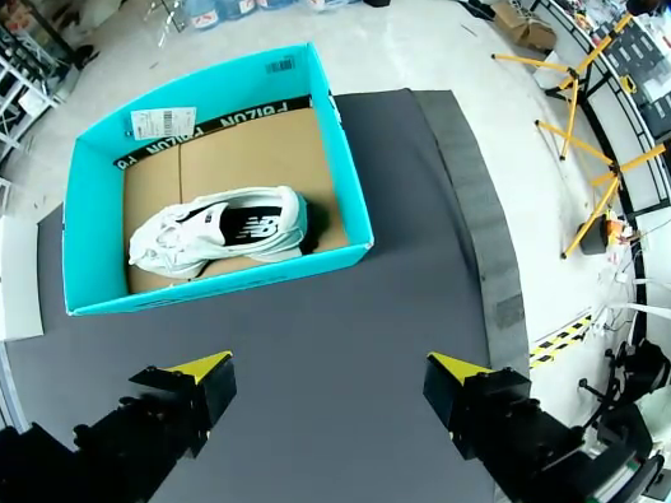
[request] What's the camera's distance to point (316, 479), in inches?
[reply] About 13 in
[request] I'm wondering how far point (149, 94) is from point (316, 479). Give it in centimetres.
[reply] About 65 cm
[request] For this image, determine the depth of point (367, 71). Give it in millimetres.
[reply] About 1362 mm
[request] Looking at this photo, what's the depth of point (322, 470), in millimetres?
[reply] About 334 mm
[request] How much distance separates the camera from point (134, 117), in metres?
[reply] About 0.29 m
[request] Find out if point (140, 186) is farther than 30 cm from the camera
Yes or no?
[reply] Yes
